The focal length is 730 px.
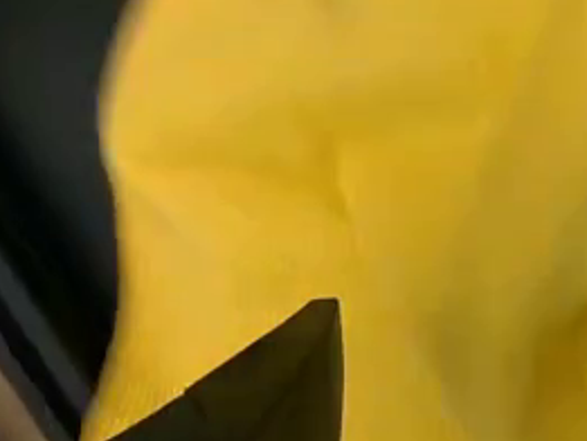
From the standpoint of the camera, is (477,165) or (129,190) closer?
(477,165)

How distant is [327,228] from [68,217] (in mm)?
76

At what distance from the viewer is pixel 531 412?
0.420ft

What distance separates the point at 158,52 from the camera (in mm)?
143

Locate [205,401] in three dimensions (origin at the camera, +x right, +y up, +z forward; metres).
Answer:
(-0.008, -0.018, 0.075)

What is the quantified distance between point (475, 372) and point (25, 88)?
4.95 inches

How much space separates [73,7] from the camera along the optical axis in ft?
0.586

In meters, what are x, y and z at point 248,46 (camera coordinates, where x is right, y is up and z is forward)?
(-0.008, 0.032, 0.136)

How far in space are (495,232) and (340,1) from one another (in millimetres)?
49

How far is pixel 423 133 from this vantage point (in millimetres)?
131

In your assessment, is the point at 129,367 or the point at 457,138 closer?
the point at 457,138

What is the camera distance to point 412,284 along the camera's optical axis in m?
0.133

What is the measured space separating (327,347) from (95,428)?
10.1cm

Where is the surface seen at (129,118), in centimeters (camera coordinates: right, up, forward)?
(-3.1, 2.0, 14.6)

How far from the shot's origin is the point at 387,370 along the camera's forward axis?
0.137 meters

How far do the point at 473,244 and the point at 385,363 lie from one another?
2.9 centimetres

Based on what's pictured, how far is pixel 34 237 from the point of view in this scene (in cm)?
18.4

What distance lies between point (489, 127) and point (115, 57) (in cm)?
9.4

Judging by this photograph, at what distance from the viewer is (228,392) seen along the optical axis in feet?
0.252

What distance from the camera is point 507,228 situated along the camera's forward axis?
0.123 m

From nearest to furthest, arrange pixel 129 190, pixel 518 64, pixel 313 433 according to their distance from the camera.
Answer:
pixel 313 433 → pixel 518 64 → pixel 129 190

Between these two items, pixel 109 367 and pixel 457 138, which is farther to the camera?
pixel 109 367

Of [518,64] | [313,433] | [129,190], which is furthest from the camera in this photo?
[129,190]
